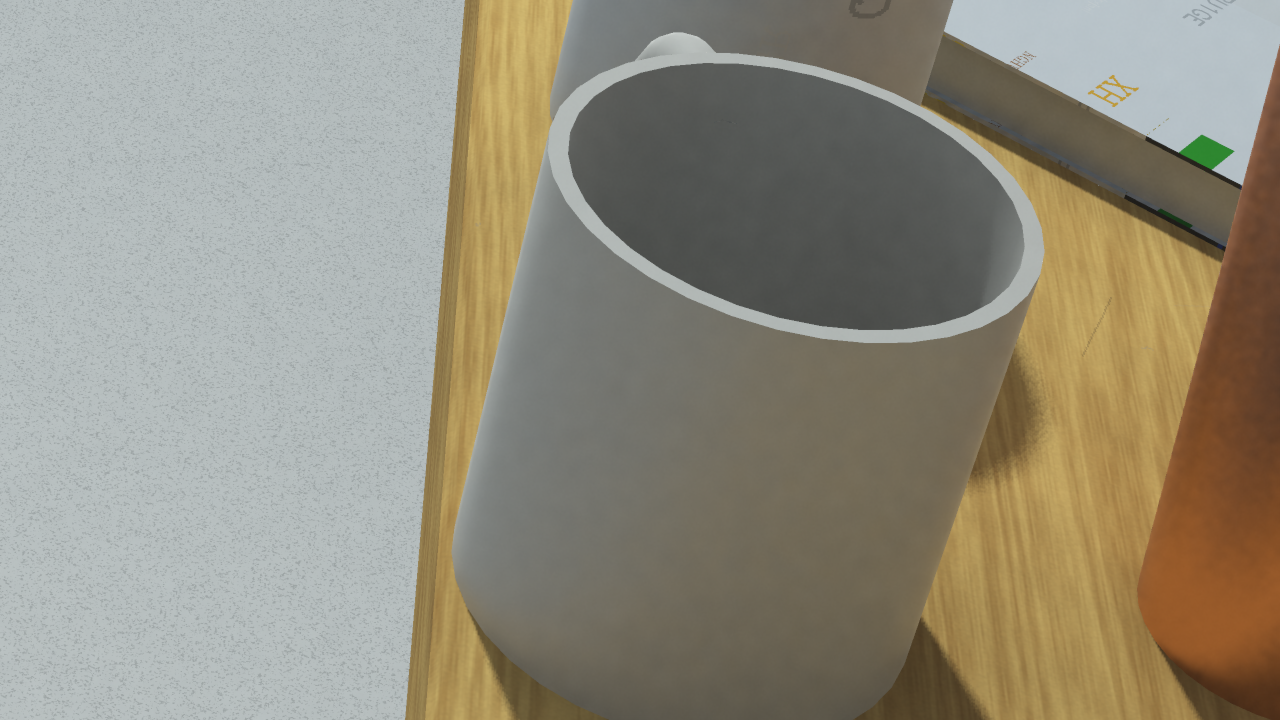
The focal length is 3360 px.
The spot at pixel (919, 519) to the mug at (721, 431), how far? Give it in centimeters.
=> Approximately 3.9 cm.
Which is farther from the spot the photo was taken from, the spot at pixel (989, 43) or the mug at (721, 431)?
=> Farther: the spot at pixel (989, 43)
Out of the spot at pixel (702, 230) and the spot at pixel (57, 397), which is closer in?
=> Going with the spot at pixel (702, 230).
